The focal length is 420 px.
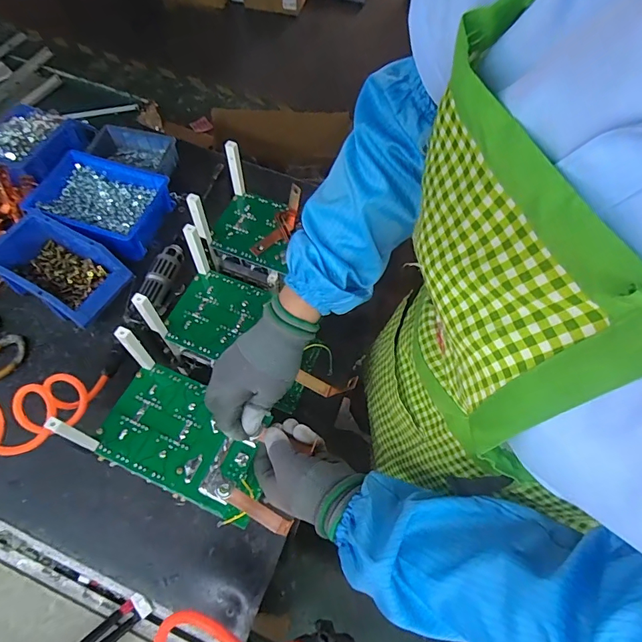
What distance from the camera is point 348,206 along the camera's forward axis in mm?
367

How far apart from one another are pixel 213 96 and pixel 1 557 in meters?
2.019

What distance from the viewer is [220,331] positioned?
51.3 cm

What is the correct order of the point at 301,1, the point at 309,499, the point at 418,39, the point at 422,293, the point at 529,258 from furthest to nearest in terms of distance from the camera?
the point at 301,1 > the point at 422,293 > the point at 309,499 > the point at 418,39 > the point at 529,258

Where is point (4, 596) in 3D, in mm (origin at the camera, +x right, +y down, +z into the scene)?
(-375, 327, 496)

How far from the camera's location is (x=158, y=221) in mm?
730

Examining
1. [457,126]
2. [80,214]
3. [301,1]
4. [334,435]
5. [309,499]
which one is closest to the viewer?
[457,126]

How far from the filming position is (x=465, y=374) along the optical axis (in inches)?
9.56

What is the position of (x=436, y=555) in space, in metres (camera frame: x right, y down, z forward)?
(0.086, 0.176, 0.314)

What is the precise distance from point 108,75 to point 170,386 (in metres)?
2.109

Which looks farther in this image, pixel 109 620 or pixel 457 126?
pixel 109 620

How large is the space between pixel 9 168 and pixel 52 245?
13.9cm

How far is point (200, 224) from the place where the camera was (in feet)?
1.775

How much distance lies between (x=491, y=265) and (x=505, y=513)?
22.7 cm

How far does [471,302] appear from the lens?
0.223 m

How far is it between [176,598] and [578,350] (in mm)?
530

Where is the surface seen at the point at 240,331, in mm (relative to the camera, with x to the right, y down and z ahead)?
(-99, 13, 513)

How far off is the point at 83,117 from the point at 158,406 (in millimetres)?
669

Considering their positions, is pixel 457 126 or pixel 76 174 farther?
pixel 76 174

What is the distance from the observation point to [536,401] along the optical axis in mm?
189

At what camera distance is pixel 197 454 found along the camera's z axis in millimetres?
444

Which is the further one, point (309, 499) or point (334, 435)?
point (334, 435)

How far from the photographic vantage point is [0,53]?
89.6 cm
